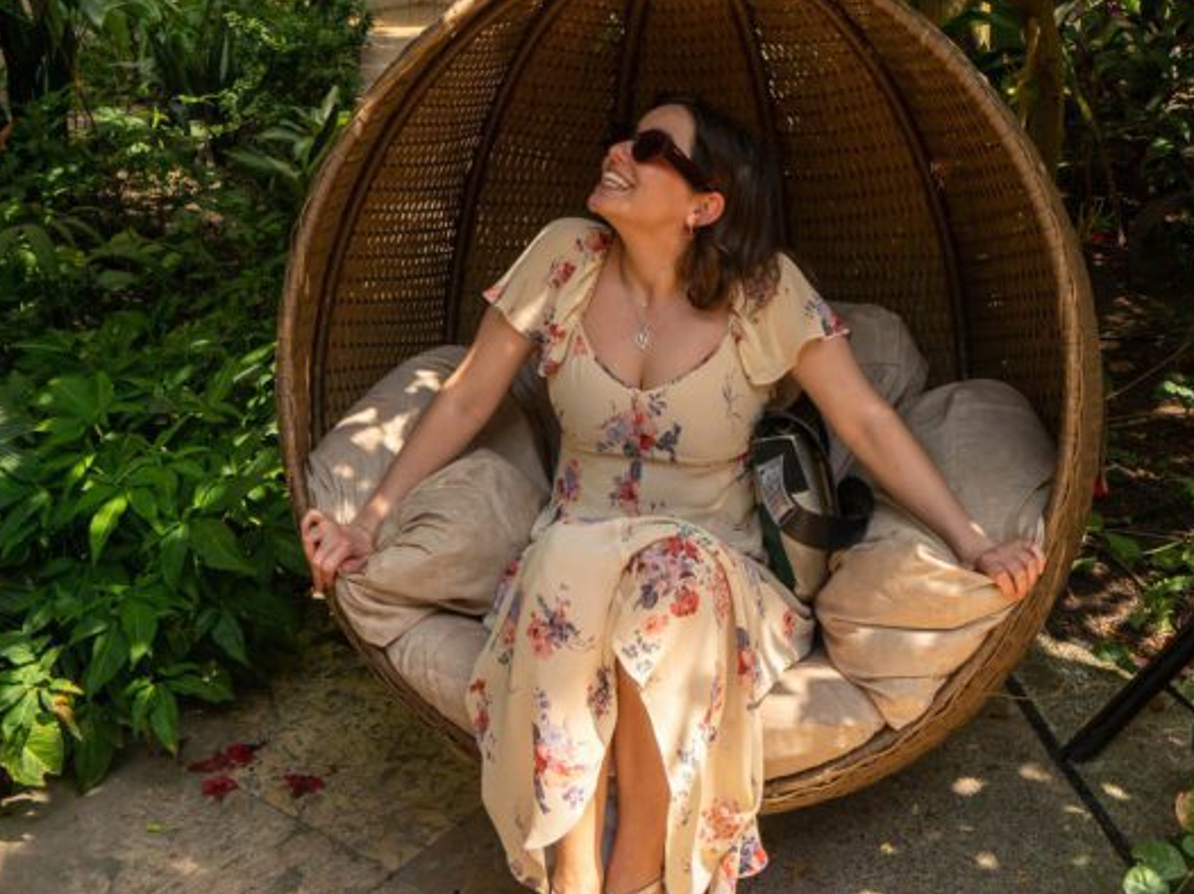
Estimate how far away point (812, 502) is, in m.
2.676
